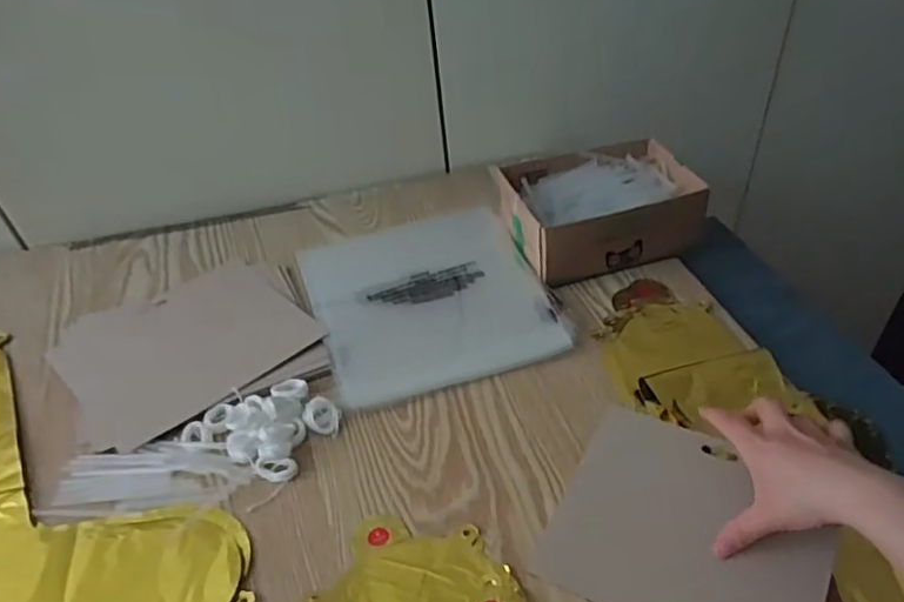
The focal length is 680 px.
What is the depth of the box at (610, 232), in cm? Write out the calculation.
Edges: (509, 231), (707, 184)
True size ~ 20.9 cm
Apparent size = sqrt((707 - 509)**2 + (231 - 184)**2) = 204 px
Distance = focal length * true size / apparent size = 680 * 20.9 / 204 = 69.7 cm
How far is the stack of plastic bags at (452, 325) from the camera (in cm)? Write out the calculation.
Edges: (337, 393), (572, 327)
True size ~ 23.3 cm
Apparent size = sqrt((572 - 337)**2 + (393 - 327)**2) = 244 px
Distance = focal length * true size / apparent size = 680 * 23.3 / 244 = 64.9 cm
